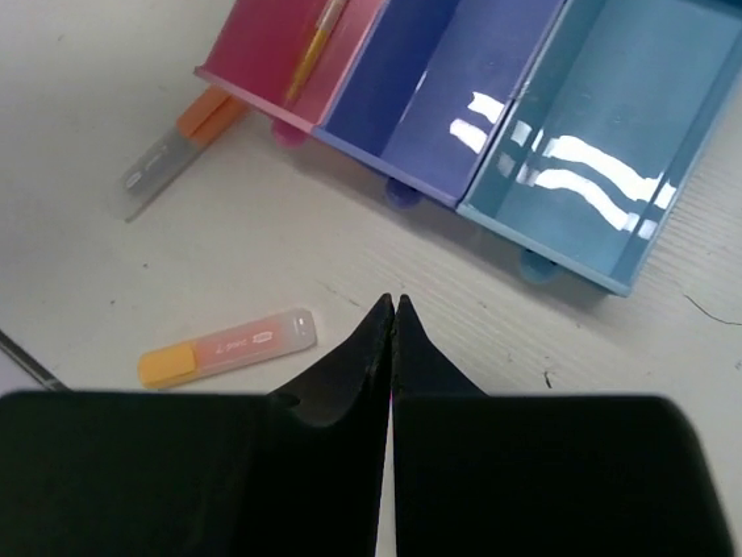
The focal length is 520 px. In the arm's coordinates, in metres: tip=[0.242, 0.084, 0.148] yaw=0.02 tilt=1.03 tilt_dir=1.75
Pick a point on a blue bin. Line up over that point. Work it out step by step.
Blue bin: at (442, 57)
Spot straight below the gripper: (469, 308)
Offset right in the picture: about -0.013 m
Offset up in the picture: about 0.141 m
Picture right, in the arm's axes = (cos(yaw), sin(yaw)) = (cos(0.02), sin(0.02)) = (1.000, 0.020)
Picture up, in the arm's axes = (-sin(yaw), cos(yaw)) = (-0.020, 1.000)
Move = offset right * picture right + offset up * picture up = -0.013 * (1.000, 0.020) + 0.141 * (-0.020, 1.000) = (-0.016, 0.141) m
Target = tip + move = (0.242, 0.084) + (-0.016, 0.141) = (0.226, 0.225) m
Distance to move = sqrt((-0.016)^2 + 0.141^2) = 0.142 m
Lined up before moving (within 0.02 m)? 0.142 >= 0.02, so no
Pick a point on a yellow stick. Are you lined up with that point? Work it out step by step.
Yellow stick: at (334, 4)
Spot straight below the gripper: (469, 308)
Offset right in the picture: about -0.077 m
Offset up in the picture: about 0.180 m
Picture right, in the arm's axes = (cos(yaw), sin(yaw)) = (cos(0.02), sin(0.02)) = (1.000, 0.020)
Picture up, in the arm's axes = (-sin(yaw), cos(yaw)) = (-0.020, 1.000)
Move = offset right * picture right + offset up * picture up = -0.077 * (1.000, 0.020) + 0.180 * (-0.020, 1.000) = (-0.081, 0.178) m
Target = tip + move = (0.242, 0.084) + (-0.081, 0.178) = (0.161, 0.262) m
Distance to move = sqrt((-0.081)^2 + 0.178^2) = 0.196 m
Lined up (within 0.02 m)? 0.196 >= 0.02, so no
